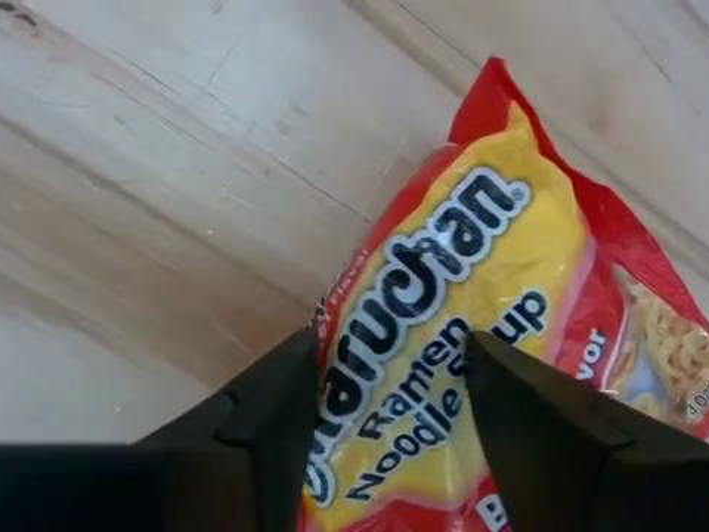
Is the spot at (293, 318) further back in the scene than the spot at (454, 426)? True or false? True.
the spot at (544, 118) vs the spot at (528, 340), which is further away
Use a full sentence. Comparing how far the spot at (544, 118) and the spot at (528, 340) are from the camera, the farther is the spot at (544, 118).
So how far away from us is the spot at (303, 151) in this picture? Use a full sentence. Measured from the camera, the spot at (303, 151) is 14.2 cm away.
Checking: how far is the spot at (130, 282) from my camera right now? Use a full sentence. Relative to the camera, the spot at (130, 282) sits at a depth of 13.6 cm.
